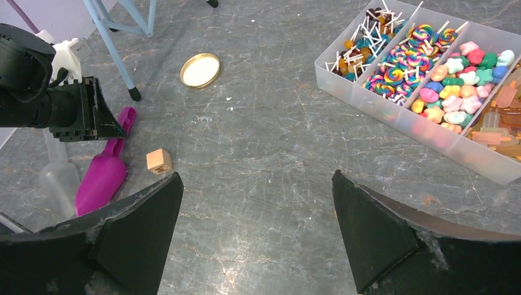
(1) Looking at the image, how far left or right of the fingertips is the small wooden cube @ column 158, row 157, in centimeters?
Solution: Left by 16.6 cm
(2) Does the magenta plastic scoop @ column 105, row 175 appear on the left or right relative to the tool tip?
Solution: Left
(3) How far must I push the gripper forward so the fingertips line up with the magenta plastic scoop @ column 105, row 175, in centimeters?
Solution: Approximately 15.5 cm
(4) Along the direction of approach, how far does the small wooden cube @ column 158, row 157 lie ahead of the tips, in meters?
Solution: Approximately 0.184 m
